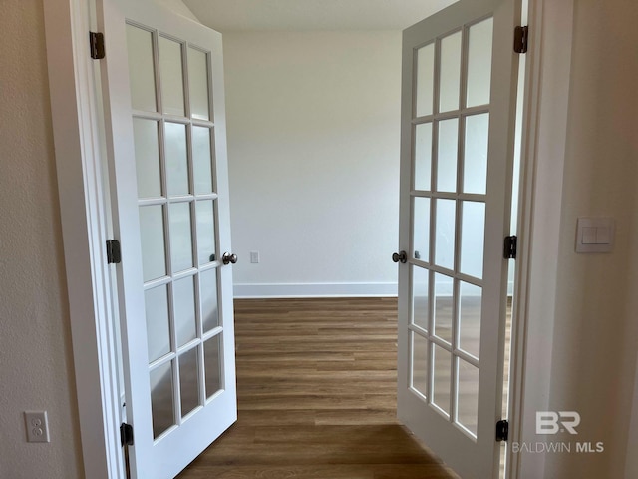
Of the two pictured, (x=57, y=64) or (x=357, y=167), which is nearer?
(x=57, y=64)

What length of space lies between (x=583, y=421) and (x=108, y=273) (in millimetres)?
1821

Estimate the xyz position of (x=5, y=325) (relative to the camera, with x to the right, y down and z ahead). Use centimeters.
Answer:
(-112, 31, 158)

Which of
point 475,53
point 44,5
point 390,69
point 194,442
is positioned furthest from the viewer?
point 390,69

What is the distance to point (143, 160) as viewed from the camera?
1.72 metres

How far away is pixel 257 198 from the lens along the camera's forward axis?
4562 millimetres

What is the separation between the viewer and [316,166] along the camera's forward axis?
4.52 m

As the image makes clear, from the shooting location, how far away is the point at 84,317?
155 cm

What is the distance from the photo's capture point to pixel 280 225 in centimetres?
459

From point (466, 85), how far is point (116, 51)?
1300 mm

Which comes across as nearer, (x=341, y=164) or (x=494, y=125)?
(x=494, y=125)

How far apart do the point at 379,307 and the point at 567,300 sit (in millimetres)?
2806

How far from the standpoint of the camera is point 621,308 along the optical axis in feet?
5.08

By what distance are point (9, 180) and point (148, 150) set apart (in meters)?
0.47

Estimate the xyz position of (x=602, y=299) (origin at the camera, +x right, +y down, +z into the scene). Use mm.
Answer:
(1000, 213, 1561)

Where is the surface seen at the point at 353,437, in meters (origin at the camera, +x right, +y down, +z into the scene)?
(0.17, 1.00, 2.25)

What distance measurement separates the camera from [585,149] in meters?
1.49

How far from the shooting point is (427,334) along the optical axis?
204cm

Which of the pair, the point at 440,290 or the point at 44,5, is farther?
the point at 440,290

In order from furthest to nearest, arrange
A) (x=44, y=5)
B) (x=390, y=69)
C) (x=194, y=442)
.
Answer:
1. (x=390, y=69)
2. (x=194, y=442)
3. (x=44, y=5)

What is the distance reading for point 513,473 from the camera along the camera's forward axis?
5.45ft

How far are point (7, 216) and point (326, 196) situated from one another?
3.26 metres

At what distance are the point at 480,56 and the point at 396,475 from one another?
179 cm
